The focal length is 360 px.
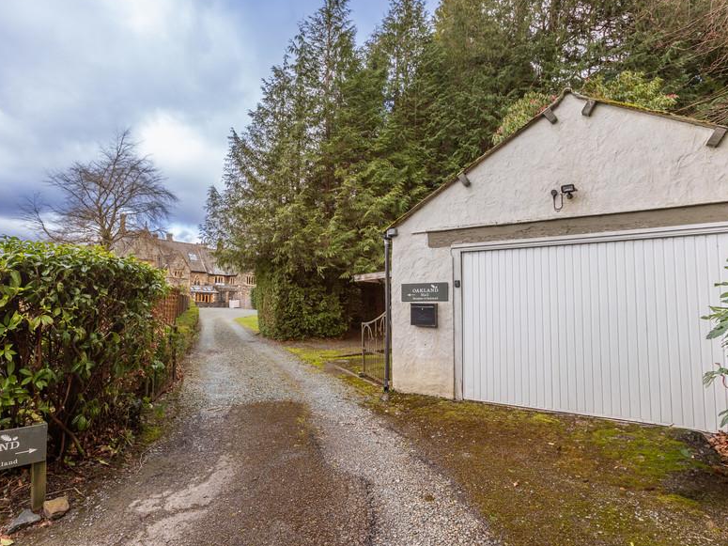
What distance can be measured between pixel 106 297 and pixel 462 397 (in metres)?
5.06

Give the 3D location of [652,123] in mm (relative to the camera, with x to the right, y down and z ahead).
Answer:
(3505, -1829, 4776)

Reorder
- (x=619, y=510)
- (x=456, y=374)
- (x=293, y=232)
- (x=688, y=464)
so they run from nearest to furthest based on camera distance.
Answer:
1. (x=619, y=510)
2. (x=688, y=464)
3. (x=456, y=374)
4. (x=293, y=232)

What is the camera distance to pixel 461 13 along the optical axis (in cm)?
1471

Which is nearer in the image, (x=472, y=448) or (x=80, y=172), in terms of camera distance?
(x=472, y=448)

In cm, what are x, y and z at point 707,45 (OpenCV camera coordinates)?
(823, -548, 954)

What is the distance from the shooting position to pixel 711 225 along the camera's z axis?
4.50m

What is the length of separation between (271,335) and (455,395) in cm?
996

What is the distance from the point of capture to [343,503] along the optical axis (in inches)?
114

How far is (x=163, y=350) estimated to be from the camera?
6147mm

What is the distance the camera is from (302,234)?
13.0m

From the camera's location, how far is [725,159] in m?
4.43

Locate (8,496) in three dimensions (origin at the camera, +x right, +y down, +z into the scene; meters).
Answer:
(-2.93, 1.85, 2.69)

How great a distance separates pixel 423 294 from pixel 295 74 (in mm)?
12990

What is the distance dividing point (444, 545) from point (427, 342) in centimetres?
372

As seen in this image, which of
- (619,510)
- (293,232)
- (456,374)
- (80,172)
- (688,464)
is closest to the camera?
(619,510)

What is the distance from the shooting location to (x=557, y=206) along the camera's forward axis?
528 cm

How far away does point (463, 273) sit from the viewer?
19.5ft

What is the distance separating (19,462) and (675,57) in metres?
16.3

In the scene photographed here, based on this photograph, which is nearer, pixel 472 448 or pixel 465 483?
pixel 465 483

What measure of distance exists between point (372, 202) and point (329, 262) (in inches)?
105

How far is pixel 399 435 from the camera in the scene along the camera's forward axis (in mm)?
4435

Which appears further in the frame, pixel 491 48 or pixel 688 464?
pixel 491 48
